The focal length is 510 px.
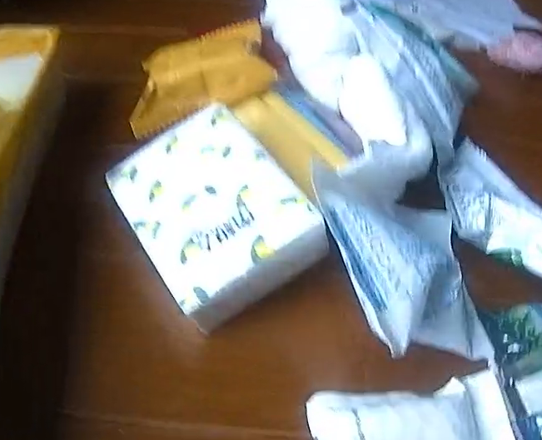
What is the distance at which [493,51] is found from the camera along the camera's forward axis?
0.36m

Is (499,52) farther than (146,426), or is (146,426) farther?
(499,52)

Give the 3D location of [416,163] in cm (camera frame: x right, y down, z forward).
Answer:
(5.2, -2.2, 18.4)

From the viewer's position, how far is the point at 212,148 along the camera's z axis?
0.19m

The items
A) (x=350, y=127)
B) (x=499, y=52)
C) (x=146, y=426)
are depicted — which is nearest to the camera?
(x=146, y=426)

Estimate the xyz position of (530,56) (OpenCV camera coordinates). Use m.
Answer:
(0.186, -0.133, 0.340)

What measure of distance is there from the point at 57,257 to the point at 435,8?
37.3 centimetres

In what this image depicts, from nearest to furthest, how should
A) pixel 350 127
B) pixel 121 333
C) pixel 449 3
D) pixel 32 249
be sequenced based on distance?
pixel 121 333 → pixel 32 249 → pixel 350 127 → pixel 449 3

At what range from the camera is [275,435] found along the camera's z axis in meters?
0.15

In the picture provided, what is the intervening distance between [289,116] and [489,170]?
99 mm

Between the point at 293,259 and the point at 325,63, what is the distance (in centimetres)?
9.6

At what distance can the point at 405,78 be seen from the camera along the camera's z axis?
20.8cm

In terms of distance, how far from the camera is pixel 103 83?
277mm

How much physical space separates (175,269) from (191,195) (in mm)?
28

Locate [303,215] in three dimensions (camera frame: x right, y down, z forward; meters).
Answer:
(0.010, -0.002, 0.167)

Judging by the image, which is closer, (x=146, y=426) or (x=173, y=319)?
(x=146, y=426)

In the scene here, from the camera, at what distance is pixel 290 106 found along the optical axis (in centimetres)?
22.6

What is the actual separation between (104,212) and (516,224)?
0.17 meters

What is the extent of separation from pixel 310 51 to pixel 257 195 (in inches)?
3.28

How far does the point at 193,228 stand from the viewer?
171 mm

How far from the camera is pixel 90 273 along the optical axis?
0.19 meters

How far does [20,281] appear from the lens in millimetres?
183
